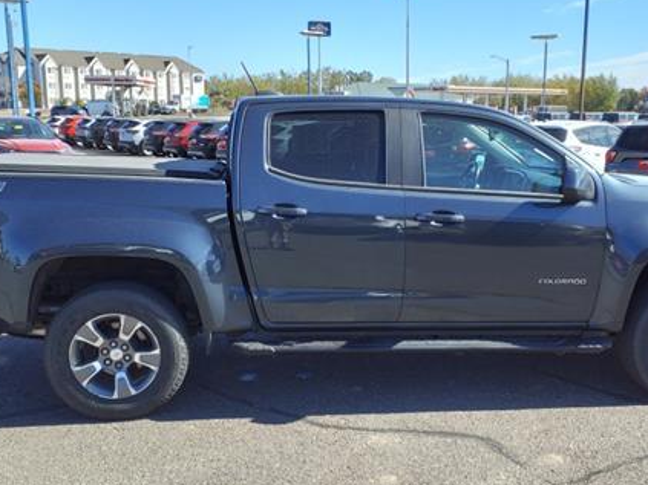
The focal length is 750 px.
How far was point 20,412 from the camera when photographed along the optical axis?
15.2 feet

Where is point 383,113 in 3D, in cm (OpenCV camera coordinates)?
(36, -78, 459)

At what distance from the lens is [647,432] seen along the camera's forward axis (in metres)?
4.17

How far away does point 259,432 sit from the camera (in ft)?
13.9

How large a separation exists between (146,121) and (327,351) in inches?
1240

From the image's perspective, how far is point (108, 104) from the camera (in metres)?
77.8

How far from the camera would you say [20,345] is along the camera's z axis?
609 centimetres

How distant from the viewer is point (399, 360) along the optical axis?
5.52 m

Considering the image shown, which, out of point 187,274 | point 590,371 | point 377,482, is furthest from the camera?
point 590,371

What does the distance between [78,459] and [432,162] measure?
2607 millimetres

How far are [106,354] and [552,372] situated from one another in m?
3.01

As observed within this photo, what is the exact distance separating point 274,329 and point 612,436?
2.03 m

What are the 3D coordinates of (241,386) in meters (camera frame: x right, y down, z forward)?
(-0.55, 0.97, 5.03)

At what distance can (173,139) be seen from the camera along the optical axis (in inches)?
1234

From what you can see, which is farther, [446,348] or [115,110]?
[115,110]

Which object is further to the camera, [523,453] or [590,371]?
[590,371]

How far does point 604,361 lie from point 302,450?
2.67 meters

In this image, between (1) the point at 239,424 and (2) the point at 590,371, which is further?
(2) the point at 590,371

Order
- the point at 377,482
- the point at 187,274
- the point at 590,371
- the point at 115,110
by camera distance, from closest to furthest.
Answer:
the point at 377,482
the point at 187,274
the point at 590,371
the point at 115,110

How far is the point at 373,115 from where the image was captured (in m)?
4.60

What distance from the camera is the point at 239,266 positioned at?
14.5ft

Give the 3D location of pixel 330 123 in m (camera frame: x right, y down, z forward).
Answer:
(0.04, -0.73, 4.62)

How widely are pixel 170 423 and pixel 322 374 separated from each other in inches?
47.7
